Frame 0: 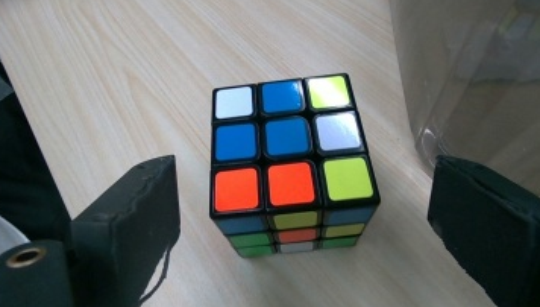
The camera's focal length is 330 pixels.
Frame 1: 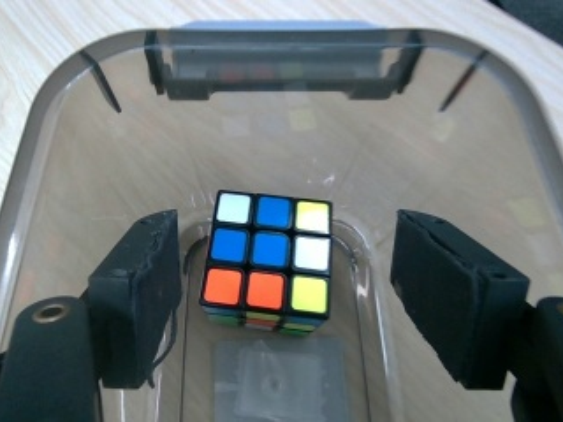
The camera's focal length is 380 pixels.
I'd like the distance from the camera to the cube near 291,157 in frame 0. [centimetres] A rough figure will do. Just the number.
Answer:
12
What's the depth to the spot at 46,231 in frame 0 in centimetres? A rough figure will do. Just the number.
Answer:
22
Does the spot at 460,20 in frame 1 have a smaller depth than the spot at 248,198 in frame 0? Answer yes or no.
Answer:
No
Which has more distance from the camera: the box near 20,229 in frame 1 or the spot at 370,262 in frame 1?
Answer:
spot at 370,262 in frame 1
